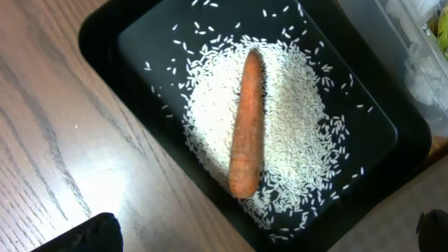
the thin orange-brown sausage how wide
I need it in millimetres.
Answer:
Roughly 24 millimetres.
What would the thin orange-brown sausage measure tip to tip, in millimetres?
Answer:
Approximately 130 millimetres.
